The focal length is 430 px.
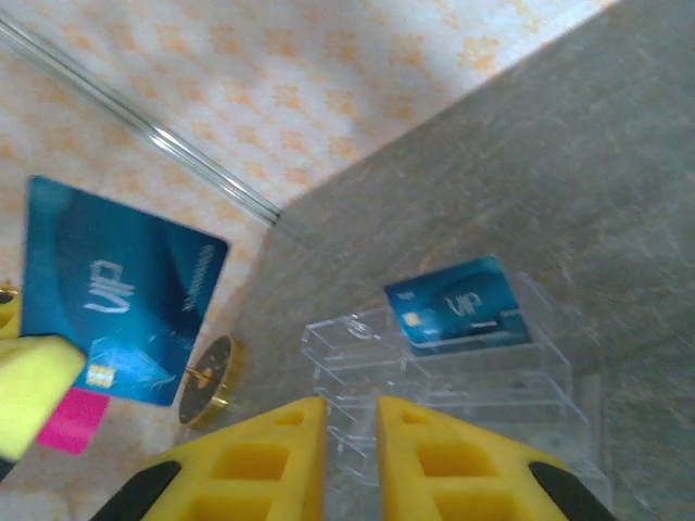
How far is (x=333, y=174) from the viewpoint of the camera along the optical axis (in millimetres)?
816

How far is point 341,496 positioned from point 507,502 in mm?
359

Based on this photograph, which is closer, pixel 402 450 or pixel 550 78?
pixel 402 450

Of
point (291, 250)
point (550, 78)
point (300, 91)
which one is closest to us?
point (550, 78)

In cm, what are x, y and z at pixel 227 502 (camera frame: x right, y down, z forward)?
(-1.7, 3.4, 5.8)

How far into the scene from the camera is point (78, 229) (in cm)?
11.8

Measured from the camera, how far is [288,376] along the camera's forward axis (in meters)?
0.540

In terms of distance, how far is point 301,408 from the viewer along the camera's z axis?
0.082m

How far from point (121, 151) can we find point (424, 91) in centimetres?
57.6

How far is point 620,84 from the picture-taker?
0.382 m

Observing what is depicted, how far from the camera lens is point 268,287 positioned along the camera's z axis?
2.454ft

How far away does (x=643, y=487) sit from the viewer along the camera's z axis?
0.722 ft

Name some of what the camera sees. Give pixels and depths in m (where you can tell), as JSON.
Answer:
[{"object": "blue card", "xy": [109, 293], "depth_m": 0.130}, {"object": "clear plastic tray", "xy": [489, 391]}]

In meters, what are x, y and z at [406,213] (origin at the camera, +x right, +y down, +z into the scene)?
(0.069, -0.055, 0.537)

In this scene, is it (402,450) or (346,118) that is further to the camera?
(346,118)

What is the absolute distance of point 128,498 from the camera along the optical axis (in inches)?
2.17

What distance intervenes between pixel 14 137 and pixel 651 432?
0.909 m

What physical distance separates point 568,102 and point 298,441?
1.498 ft
